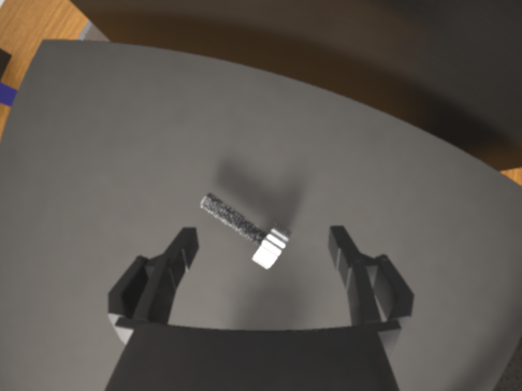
What is the distance between the camera and the bolt at <248, 230>?
The camera sees the bolt at <248, 230> at a depth of 10.8 in.
Is the spot at <402, 15> beyond where the jaws end up after a 2.6 in advance along their pointing direction?
yes
Please tell me how far I should go up or down in the gripper's frame to center on the spot at <414, 246>.
The gripper's vertical error to the spot at <414, 246>, expressed in its own frame, is 3.1 in down.
Is the gripper to the left of the bolt at <248, 230> in the image?
no
left shift needed to align gripper with the spot at <402, 15>?
no
